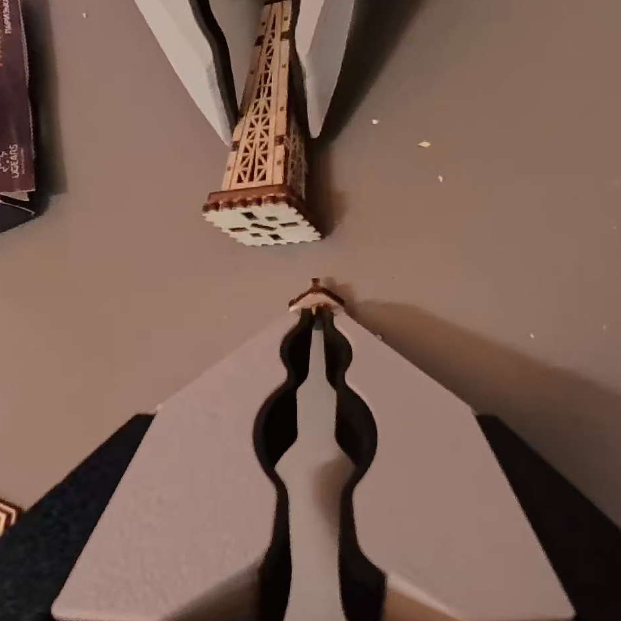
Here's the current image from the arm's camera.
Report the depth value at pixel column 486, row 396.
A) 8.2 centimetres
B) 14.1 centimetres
B

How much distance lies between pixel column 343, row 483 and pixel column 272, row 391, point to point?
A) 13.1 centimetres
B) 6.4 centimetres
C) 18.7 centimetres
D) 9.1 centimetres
B

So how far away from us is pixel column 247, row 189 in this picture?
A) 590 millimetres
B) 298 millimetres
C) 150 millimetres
C

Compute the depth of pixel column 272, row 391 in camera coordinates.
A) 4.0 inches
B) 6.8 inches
A

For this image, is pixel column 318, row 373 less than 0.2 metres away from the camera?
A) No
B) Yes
B

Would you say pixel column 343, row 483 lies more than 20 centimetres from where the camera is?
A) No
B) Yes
A

